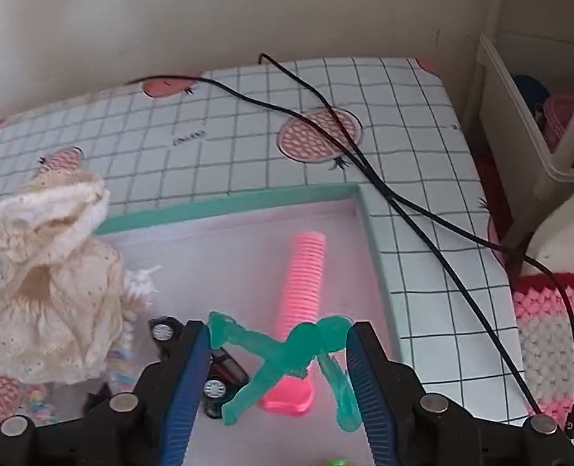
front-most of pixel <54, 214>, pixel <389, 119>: pixel <54, 214>
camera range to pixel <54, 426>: 6.8 centimetres
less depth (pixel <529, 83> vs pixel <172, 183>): pixel <172, 183>
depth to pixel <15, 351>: 13.2 centimetres
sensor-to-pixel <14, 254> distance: 12.5 centimetres
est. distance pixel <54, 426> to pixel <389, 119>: 31.2 centimetres
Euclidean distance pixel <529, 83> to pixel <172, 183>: 40.9 centimetres
